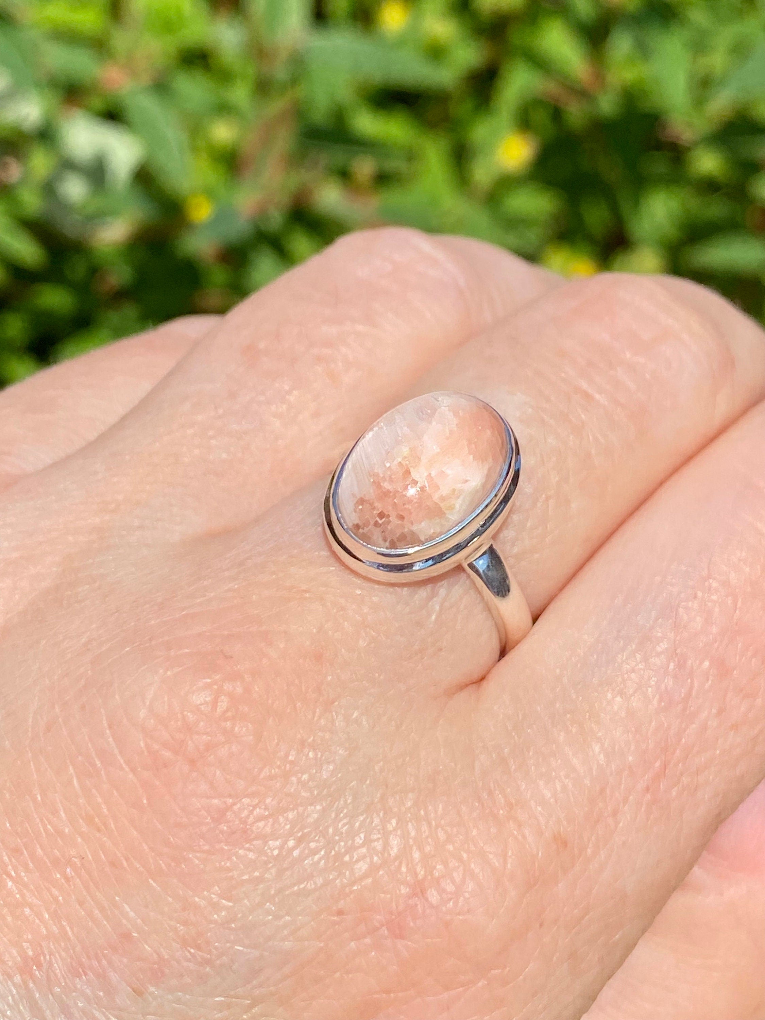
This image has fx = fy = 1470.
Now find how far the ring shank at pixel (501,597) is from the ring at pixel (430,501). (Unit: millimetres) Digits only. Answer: 11
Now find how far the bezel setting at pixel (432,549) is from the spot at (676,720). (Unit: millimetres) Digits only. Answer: 24
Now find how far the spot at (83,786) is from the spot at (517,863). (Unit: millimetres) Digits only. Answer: 34
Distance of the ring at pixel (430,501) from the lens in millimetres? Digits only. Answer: 117
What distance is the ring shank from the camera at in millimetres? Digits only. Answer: 121
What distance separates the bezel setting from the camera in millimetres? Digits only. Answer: 116
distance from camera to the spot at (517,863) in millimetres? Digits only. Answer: 113
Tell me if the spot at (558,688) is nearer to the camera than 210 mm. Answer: Yes
